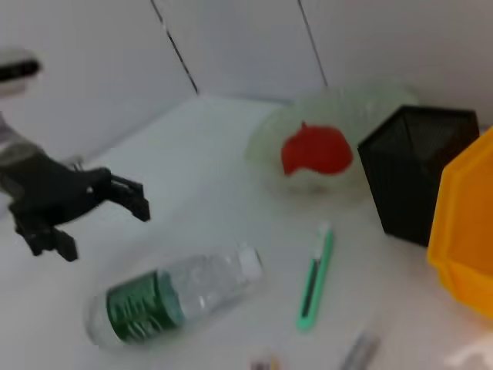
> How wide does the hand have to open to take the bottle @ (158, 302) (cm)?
6.0 centimetres
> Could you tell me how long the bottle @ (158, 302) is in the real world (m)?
0.181 metres
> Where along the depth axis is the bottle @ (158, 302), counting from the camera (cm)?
43.7 centimetres
